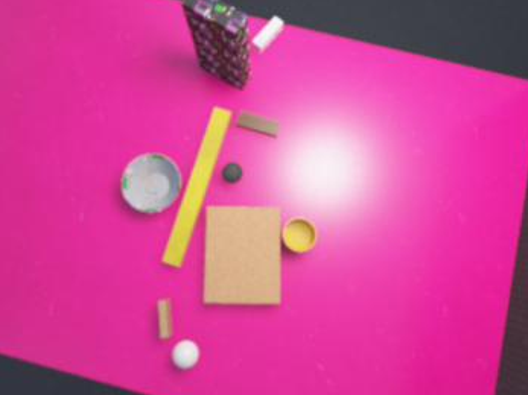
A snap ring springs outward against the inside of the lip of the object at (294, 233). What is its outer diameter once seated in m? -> 0.054
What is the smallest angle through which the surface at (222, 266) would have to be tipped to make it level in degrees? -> 0
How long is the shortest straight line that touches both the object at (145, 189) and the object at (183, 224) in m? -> 0.017
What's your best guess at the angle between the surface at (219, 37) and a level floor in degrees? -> 90
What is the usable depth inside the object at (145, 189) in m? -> 0.041
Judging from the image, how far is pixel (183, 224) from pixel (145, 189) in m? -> 0.102
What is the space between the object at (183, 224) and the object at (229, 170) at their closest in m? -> 0.018
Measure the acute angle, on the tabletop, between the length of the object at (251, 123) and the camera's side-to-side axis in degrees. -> 16
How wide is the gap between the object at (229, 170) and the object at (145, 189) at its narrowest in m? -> 0.074
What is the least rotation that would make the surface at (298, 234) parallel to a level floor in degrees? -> 1
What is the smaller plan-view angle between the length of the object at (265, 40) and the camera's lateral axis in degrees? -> 50
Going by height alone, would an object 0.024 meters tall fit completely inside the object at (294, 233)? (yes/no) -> Yes.
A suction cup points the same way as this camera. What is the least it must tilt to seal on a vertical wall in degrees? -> 83
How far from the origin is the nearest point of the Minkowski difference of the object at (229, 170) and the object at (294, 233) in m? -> 0.117
